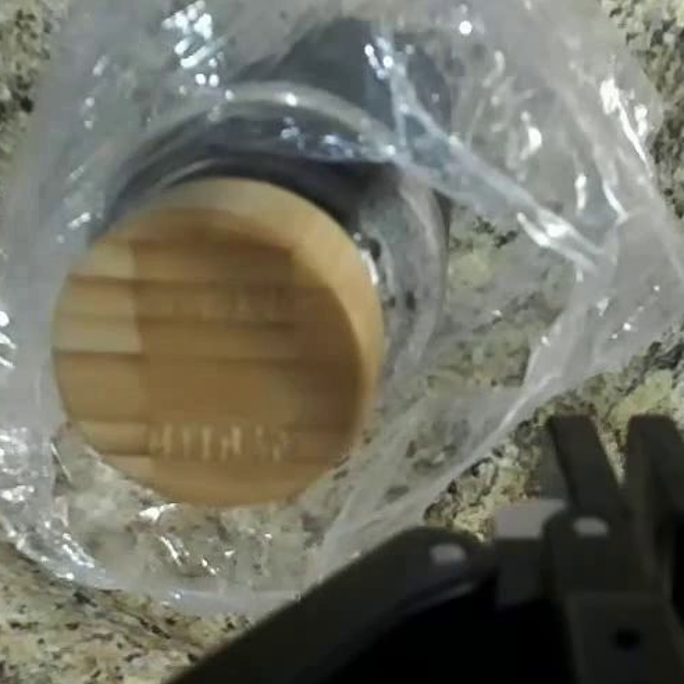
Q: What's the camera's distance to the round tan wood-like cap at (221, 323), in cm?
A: The round tan wood-like cap at (221, 323) sits about 15.2 centimeters away.
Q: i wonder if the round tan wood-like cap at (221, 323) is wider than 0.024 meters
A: Yes.
